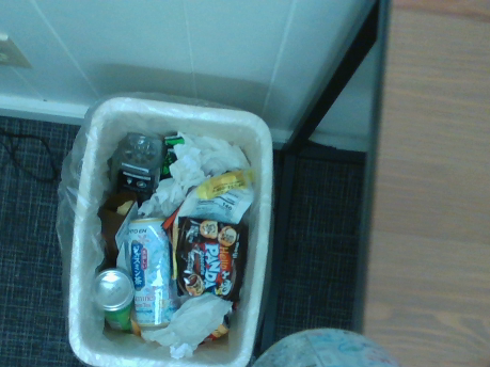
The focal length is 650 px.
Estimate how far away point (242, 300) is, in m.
0.796
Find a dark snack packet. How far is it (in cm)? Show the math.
Pixel: (210, 248)
Edges: (205, 291), (214, 221)
Span in the image = √((214 - 205)² + (291 - 221)²) = 71 px
Real span ≈ 9.0 cm
Depth = focal length × real span / span in the image = 650 × 9.0 / 71 = 82.4 cm
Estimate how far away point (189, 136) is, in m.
0.826
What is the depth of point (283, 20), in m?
0.608
